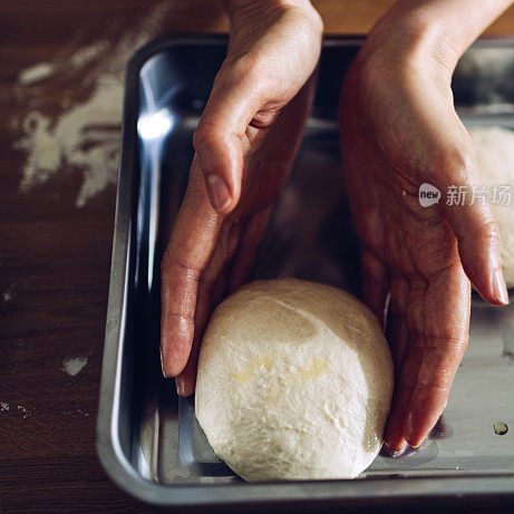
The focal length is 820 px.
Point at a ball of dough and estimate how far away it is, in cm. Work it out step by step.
Pixel: (294, 381)
Edge pixels: (263, 281), (323, 477)
Size in the image = sqrt((323 - 263)^2 + (477 - 281)^2) = 205 px
True size ≈ 9.0 cm
Distance from the camera = focal length * true size / size in the image = 820 * 9.0 / 205 = 36.0 cm
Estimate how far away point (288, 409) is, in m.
0.35
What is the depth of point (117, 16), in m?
0.50
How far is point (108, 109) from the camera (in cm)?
47.0
